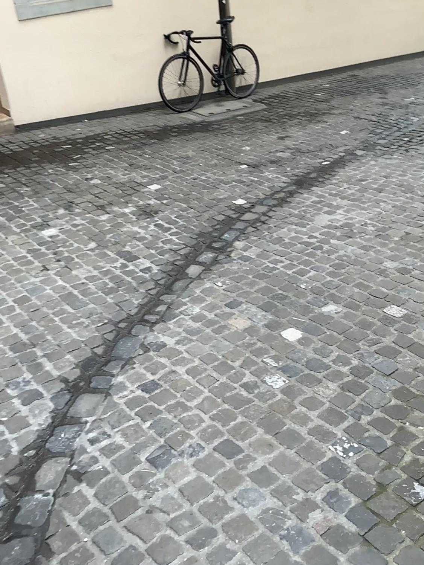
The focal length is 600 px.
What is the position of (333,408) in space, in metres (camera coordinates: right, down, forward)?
(0.48, 0.49, 2.36)

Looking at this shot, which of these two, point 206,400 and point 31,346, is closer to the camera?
point 206,400

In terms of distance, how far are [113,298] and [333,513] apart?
1.83 m

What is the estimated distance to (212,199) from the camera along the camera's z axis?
15.0 ft

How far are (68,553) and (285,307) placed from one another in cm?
164

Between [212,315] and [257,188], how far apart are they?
1.84 m

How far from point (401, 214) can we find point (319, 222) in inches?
23.2

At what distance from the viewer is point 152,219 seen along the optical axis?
14.1 ft

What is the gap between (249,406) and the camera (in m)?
2.43

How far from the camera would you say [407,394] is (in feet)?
7.91

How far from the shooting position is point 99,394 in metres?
2.59

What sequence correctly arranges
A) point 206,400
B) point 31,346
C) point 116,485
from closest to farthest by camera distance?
point 116,485 < point 206,400 < point 31,346

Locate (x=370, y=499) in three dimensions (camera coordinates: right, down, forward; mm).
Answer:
(505, 689, 1938)

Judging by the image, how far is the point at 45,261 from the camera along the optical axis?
3777 millimetres

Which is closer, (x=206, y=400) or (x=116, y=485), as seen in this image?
(x=116, y=485)

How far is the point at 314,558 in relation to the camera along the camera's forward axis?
1768mm

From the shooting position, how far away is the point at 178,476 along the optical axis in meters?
2.11

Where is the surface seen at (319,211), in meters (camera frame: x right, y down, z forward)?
(0.77, -0.51, 4.28)

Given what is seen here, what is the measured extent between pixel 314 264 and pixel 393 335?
2.76 feet

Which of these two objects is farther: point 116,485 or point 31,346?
point 31,346

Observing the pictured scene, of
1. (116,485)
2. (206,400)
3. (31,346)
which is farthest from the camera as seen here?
(31,346)

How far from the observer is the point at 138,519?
197 cm

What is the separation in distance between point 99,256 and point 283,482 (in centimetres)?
219
